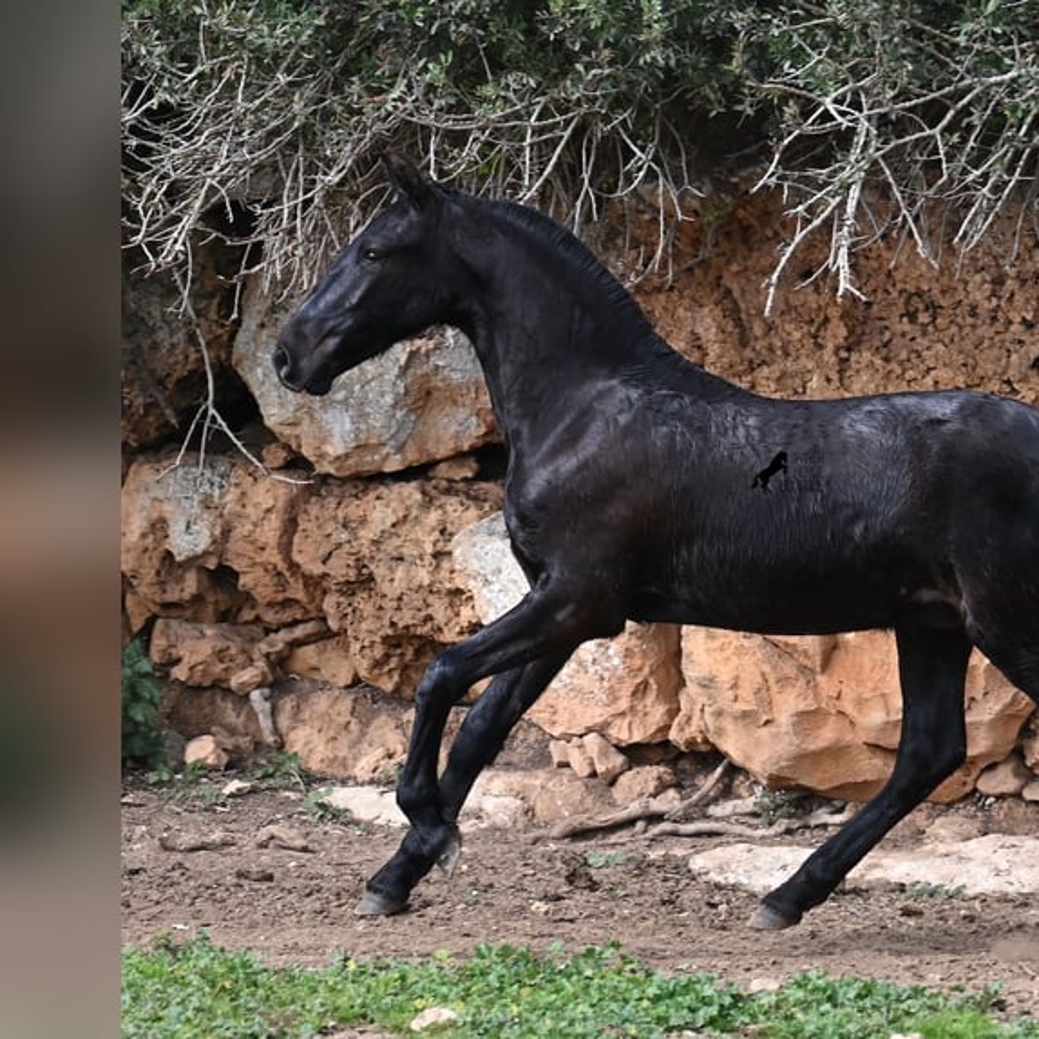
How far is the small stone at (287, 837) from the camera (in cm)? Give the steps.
Endpoints: (255, 838), (311, 845)
Actual size ≈ 26.0 cm
Apparent size = √((311 − 255)² + (845 − 838)²) = 56 px
Focal length ≈ 3190 px
Depth = focal length × actual size ÷ apparent size = 3190 × 26.0 ÷ 56 = 1481.1 cm
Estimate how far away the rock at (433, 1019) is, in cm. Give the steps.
Endpoints: (408, 1025), (459, 1016)
Actual size ≈ 13.0 cm
Apparent size = √((459 − 408)² + (1025 − 1016)²) = 52 px
Depth = focal length × actual size ÷ apparent size = 3190 × 13.0 ÷ 52 = 797.5 cm
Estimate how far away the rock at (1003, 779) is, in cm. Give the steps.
Endpoints: (977, 777), (1031, 776)
Actual size ≈ 25.7 cm
Apparent size = √((1031 − 977)² + (777 − 776)²) = 54 px
Depth = focal length × actual size ÷ apparent size = 3190 × 25.7 ÷ 54 = 1518.2 cm
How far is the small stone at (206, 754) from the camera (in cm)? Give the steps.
Endpoints: (182, 756), (230, 756)
Actual size ≈ 25.7 cm
Apparent size = 230 − 182 = 48 px
Depth = focal length × actual size ÷ apparent size = 3190 × 25.7 ÷ 48 = 1708.0 cm
